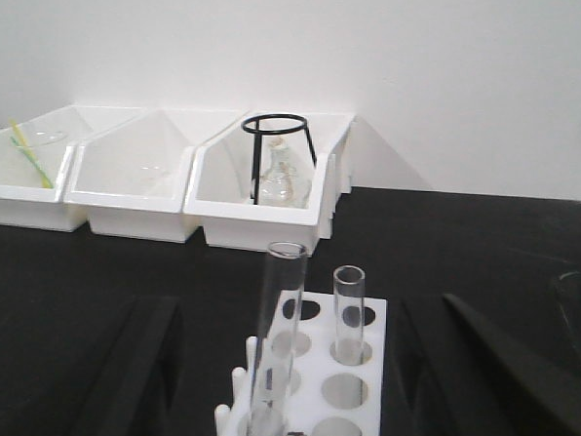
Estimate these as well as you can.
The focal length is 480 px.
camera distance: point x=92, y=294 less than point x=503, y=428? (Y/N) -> N
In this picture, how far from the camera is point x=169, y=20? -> 68.7 centimeters
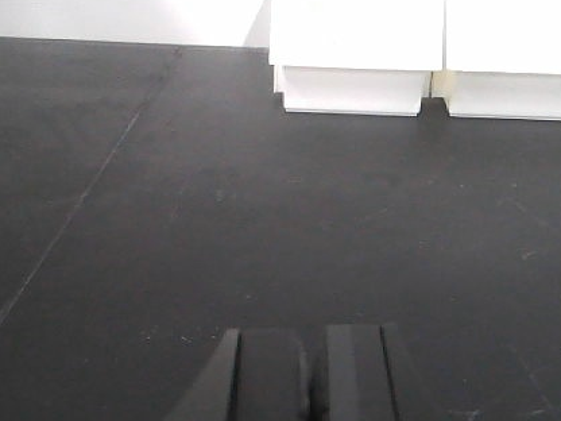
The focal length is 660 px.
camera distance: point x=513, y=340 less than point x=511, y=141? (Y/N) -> Y
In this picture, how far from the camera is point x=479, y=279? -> 40.3 centimeters
